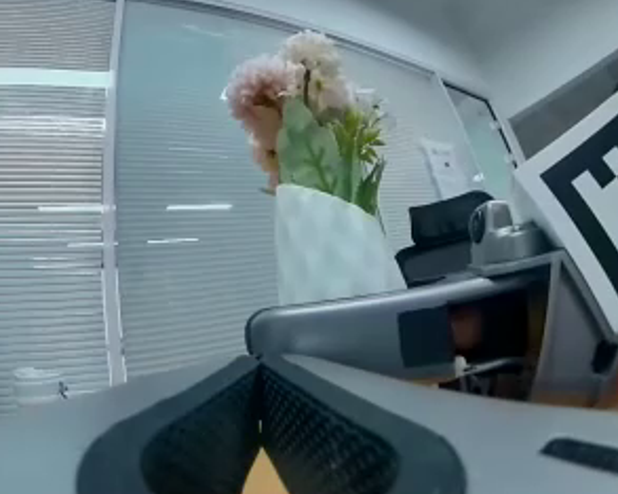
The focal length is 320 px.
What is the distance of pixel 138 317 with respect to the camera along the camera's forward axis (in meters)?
0.80

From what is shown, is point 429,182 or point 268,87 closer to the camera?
point 268,87

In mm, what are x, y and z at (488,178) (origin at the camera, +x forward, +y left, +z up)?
(2211, -1327, 461)

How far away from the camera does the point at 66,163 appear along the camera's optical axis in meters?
0.76

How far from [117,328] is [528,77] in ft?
11.68

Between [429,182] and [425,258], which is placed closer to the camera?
[425,258]

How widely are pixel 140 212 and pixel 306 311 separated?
0.90m

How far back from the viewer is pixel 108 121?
0.85m

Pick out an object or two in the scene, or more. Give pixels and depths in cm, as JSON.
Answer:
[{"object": "vase", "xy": [327, 248], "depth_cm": 15.4}]

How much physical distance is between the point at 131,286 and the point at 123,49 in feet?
2.94

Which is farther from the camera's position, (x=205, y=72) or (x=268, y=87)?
(x=205, y=72)

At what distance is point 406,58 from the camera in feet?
6.34

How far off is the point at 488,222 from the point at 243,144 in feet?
3.53

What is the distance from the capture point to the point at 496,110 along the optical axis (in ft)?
8.76

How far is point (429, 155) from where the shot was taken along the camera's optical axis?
174.7 cm

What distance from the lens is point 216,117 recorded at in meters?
1.07

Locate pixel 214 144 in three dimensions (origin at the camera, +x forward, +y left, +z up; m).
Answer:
(1.047, 0.332, 0.361)

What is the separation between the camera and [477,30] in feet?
9.14
